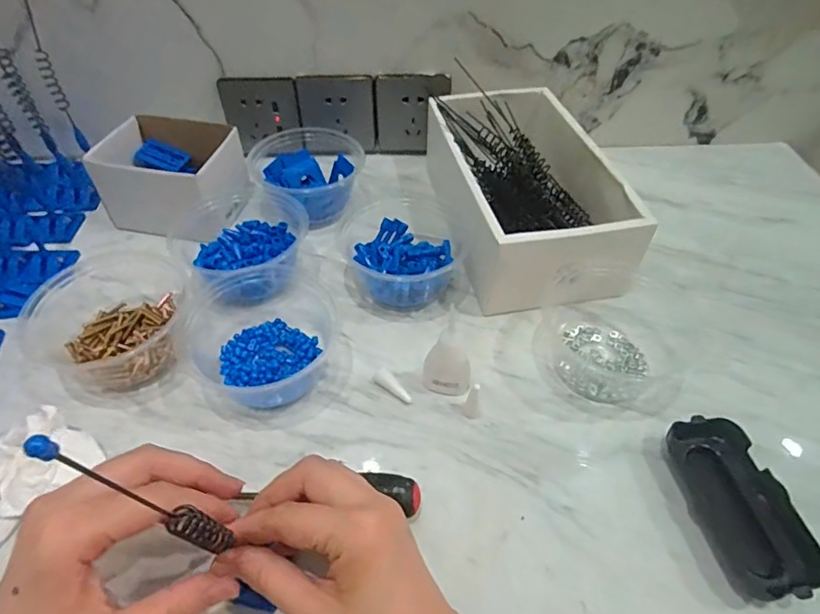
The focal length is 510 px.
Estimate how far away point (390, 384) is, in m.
0.390
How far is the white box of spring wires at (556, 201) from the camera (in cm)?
49.3
